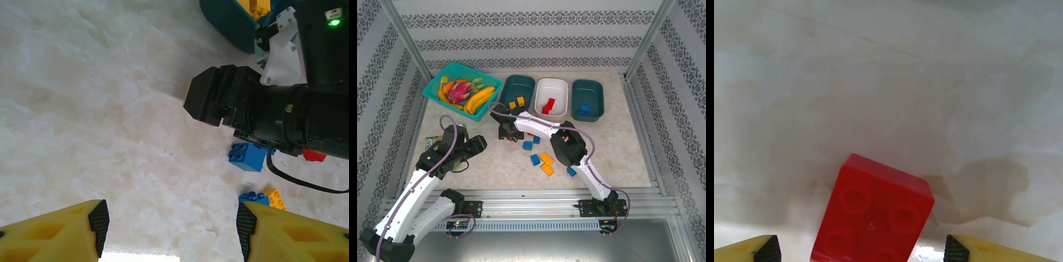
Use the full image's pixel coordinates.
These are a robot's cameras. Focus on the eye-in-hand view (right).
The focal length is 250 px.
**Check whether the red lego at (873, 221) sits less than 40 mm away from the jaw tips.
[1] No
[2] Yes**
2

